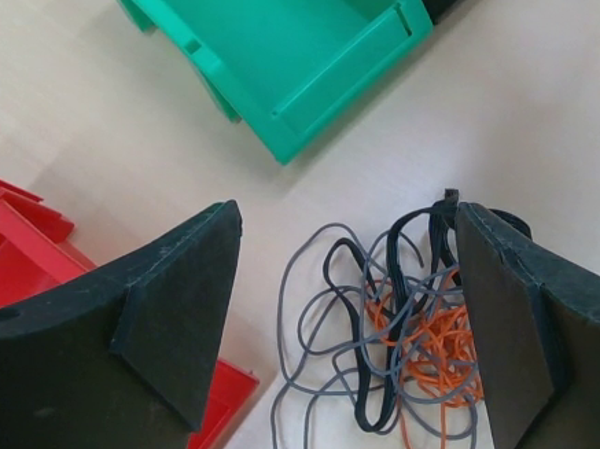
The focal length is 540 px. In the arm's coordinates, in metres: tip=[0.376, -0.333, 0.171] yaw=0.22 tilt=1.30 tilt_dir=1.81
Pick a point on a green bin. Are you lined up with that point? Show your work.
Green bin: pixel (337, 84)
Where the gripper would land, going straight down: (368, 293)
Error right in the image ≈ -0.015 m
Error up in the image ≈ 0.106 m
Image right, in the arm's axes = (cos(yaw), sin(yaw)) = (cos(0.22), sin(0.22)) = (0.976, 0.218)
Image up, in the arm's axes = (-sin(yaw), cos(yaw)) = (-0.218, 0.976)
Move = error right × image right + error up × image up = -0.015 × (0.976, 0.218) + 0.106 × (-0.218, 0.976) = (-0.038, 0.100) m
New position = tip + move = (0.376, -0.333) + (-0.038, 0.100) = (0.338, -0.233) m
Length of the move = √((-0.038)² + 0.100²) = 0.107 m
Lined up (within 0.02 m)? 0.107 ≥ 0.02, so no
